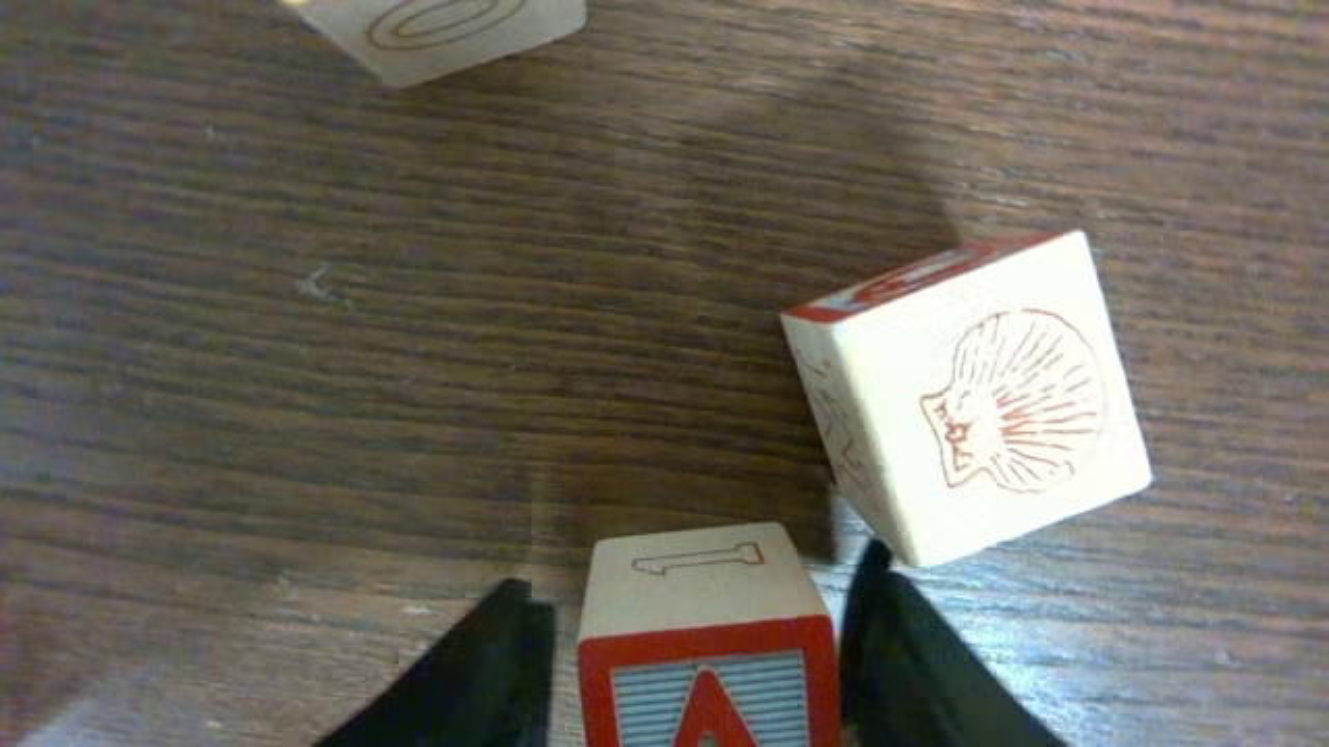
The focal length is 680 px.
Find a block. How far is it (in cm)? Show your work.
Position in the image: (709, 631)
Edge pixels: (580, 634), (833, 634)
Apparent span = 833 − 580 = 253 px
Actual span ≈ 2.9 cm
Depth = focal length × actual span / apparent span = 680 × 2.9 / 253 = 7.8 cm
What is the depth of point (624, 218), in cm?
10.4
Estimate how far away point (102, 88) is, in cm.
10.0
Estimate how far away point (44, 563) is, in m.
0.109
